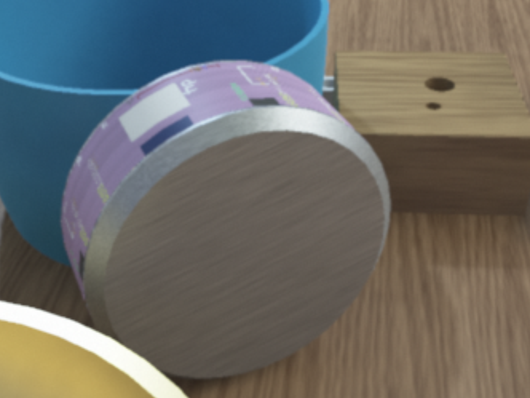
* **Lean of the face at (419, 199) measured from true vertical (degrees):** 0
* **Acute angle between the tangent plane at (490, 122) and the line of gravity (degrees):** 90
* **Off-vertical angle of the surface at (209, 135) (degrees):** 44
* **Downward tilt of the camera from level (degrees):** 35
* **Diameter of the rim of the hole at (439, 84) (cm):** 1.1
